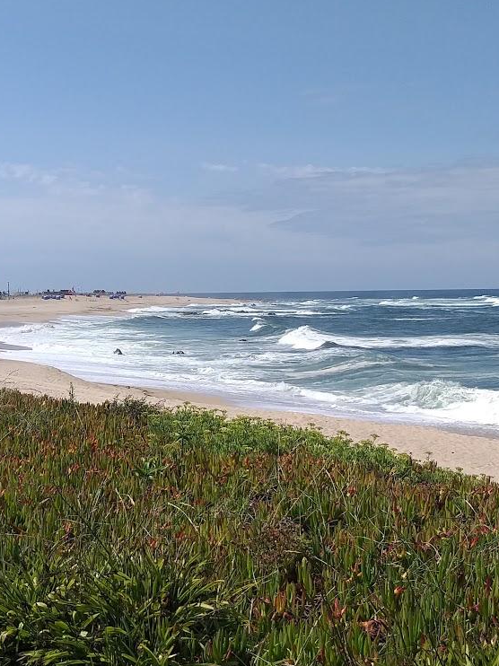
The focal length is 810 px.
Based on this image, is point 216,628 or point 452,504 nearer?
point 216,628

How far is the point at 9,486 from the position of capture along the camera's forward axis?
717cm

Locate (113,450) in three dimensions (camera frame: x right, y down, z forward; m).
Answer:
(-1.51, 1.30, 8.94)

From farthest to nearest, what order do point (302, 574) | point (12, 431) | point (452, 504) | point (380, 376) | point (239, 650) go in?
point (380, 376) > point (12, 431) > point (452, 504) > point (302, 574) > point (239, 650)

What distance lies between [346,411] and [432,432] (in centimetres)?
463

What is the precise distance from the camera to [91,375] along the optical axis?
105 ft

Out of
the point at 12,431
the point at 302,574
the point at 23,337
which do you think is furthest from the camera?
the point at 23,337

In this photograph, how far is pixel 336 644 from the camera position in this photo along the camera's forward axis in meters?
4.22

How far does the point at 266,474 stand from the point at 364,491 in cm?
106

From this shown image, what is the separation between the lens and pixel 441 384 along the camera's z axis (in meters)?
30.1

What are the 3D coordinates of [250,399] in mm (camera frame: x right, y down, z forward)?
(-10, 2154, 26313)

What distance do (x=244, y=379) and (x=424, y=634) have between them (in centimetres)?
2870

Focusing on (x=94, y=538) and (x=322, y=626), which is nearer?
(x=322, y=626)

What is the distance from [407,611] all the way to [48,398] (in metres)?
9.89

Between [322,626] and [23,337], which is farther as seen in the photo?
[23,337]

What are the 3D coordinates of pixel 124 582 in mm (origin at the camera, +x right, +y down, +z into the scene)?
(-693, 1366, 4475)

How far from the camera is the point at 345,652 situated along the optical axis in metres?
4.10

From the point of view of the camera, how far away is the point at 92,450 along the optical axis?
8.87 m

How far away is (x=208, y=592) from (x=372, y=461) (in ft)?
19.6

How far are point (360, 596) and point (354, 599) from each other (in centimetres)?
5

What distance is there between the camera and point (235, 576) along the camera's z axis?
16.6 ft

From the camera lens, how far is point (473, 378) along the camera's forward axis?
109ft

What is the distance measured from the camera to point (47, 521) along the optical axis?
20.1ft
